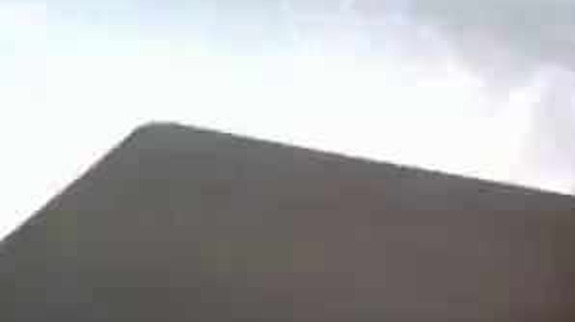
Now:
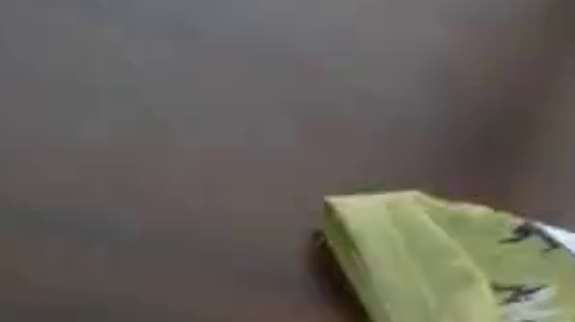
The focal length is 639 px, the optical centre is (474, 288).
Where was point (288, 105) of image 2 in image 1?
out of view
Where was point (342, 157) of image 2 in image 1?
out of view
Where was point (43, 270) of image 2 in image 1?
out of view
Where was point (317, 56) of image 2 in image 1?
out of view
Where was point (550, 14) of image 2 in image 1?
out of view
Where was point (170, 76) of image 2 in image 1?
out of view
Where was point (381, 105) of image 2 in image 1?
out of view
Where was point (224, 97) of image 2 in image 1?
out of view
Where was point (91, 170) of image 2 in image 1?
out of view
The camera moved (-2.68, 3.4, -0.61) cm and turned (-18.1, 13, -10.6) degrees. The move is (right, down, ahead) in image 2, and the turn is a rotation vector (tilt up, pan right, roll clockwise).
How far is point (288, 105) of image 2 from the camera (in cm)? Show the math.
In image 1: out of view, so can't triangulate
Depth ≈ 29.0 cm
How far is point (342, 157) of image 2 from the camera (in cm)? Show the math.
In image 1: out of view, so can't triangulate
Depth ≈ 28.6 cm
